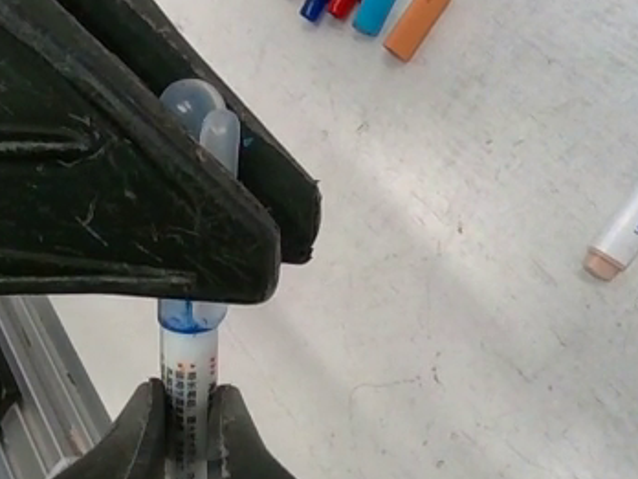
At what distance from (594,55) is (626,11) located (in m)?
0.017

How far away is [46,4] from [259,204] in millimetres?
42

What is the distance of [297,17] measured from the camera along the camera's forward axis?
35.9 cm

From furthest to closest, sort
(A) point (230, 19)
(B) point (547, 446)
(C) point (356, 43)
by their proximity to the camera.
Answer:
(A) point (230, 19) > (C) point (356, 43) > (B) point (547, 446)

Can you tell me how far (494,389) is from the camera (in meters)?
0.267

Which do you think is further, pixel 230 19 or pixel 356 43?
pixel 230 19

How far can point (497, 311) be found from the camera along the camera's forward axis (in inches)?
10.75

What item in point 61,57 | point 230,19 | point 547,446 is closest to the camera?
point 61,57

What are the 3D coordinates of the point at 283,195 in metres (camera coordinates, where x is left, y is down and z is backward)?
(0.006, -0.007, -0.124)

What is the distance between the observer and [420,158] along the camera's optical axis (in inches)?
12.01

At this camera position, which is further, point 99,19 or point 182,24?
point 182,24

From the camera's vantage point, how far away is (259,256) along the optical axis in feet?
0.364

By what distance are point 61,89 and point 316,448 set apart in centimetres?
22.8

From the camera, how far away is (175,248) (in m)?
0.113

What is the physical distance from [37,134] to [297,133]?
0.784 feet

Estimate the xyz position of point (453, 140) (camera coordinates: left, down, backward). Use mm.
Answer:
(-52, -38, -299)

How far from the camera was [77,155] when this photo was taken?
0.110m

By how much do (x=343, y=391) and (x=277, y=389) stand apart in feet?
0.115

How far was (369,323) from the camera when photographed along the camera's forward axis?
0.301 meters

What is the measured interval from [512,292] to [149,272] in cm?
18.5

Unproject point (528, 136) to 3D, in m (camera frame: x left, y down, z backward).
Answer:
(-0.076, -0.037, -0.282)

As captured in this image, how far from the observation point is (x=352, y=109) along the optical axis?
329 millimetres
